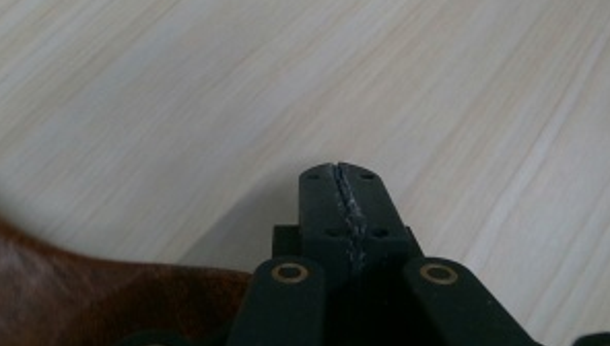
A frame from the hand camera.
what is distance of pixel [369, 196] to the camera approximately 89 mm
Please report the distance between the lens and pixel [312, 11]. approximately 131 mm
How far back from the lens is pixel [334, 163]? approximately 120 mm
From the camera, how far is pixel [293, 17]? approximately 129 mm
